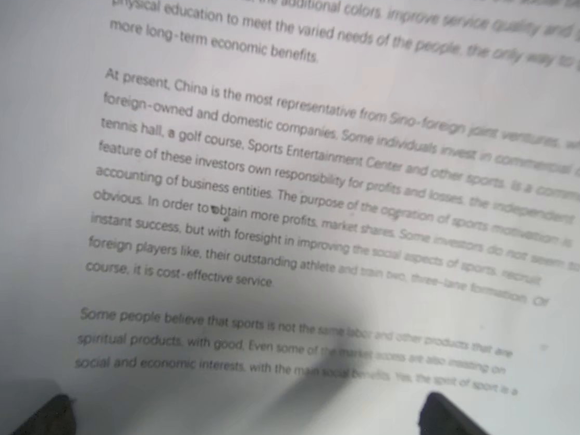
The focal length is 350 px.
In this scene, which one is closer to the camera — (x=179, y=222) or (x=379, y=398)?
(x=179, y=222)

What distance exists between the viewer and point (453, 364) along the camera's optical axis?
5.08 inches

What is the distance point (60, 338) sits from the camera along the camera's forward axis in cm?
9.1

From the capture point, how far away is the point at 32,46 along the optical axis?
0.287 feet

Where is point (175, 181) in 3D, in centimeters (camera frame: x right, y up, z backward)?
(-3.5, 1.0, -10.2)

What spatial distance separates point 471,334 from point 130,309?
0.11 m

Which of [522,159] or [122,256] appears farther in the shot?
[522,159]

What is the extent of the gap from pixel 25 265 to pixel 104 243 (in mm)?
21

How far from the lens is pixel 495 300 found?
0.420ft

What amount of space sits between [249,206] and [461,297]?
0.253 feet

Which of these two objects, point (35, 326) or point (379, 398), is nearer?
point (35, 326)

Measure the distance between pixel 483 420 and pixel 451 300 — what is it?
0.04m

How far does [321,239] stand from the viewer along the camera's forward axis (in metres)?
0.12

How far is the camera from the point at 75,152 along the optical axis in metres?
0.09

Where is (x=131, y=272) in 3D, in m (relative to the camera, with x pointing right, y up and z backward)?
(-0.047, -0.015, -0.098)

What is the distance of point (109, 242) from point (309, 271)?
62mm

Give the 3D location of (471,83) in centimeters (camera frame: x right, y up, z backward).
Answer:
(5.6, 4.0, -11.9)

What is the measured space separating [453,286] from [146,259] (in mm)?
100

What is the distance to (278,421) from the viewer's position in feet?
0.39

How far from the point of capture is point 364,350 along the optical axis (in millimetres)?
125

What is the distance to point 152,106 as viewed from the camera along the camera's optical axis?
0.10 meters
